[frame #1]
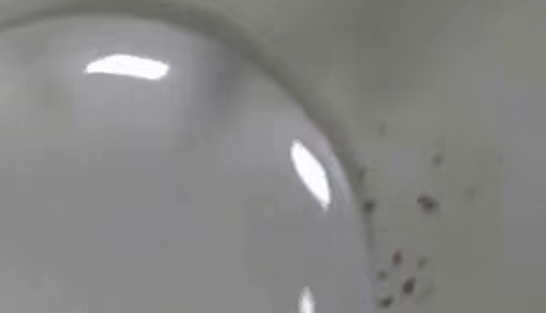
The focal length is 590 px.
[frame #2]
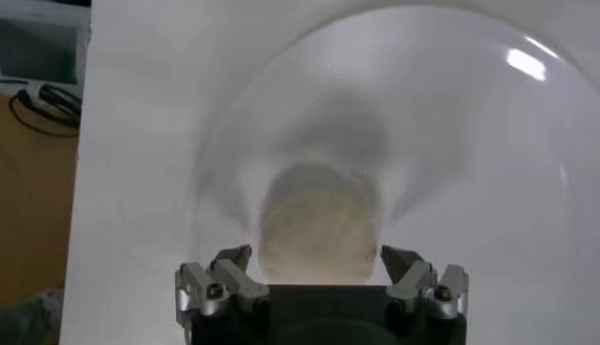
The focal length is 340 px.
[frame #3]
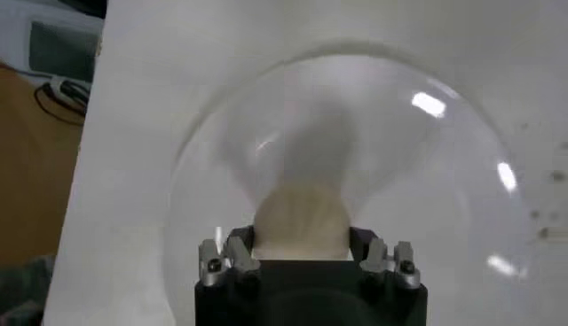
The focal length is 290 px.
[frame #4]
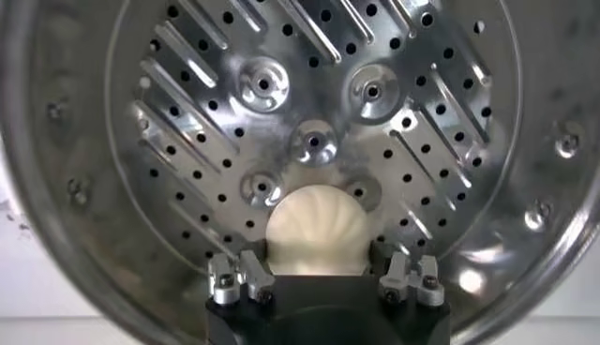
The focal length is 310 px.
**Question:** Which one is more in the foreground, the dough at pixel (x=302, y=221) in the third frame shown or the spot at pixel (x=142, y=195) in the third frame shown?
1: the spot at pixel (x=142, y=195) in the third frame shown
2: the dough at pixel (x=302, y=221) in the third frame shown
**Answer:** 2

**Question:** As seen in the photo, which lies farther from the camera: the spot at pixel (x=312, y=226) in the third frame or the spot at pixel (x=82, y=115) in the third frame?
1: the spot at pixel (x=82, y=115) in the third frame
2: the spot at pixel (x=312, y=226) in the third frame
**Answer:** 1

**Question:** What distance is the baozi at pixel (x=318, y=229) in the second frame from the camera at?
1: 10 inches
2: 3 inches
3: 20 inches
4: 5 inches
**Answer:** 1

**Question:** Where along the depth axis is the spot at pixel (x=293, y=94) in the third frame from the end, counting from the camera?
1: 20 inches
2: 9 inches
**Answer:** 2

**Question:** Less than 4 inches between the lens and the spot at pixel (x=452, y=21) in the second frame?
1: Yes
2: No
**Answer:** 2

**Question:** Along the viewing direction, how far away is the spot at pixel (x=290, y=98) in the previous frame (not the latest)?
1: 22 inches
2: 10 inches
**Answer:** 2

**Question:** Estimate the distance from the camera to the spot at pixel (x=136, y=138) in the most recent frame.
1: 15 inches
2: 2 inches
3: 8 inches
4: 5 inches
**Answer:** 3

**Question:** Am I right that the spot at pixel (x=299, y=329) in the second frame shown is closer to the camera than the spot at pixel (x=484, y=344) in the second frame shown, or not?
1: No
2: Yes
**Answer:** 2

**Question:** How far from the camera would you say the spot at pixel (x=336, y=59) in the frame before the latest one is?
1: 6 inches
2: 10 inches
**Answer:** 2

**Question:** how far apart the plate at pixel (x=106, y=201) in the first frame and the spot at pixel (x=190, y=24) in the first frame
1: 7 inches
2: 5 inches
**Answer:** 2

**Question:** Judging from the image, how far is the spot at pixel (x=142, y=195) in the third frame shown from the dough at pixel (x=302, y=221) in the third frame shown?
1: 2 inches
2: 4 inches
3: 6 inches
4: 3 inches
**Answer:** 3

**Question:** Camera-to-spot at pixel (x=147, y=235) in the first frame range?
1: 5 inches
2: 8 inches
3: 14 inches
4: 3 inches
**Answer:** 3

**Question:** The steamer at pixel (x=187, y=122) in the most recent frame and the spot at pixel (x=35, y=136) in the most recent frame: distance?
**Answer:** 3 inches.

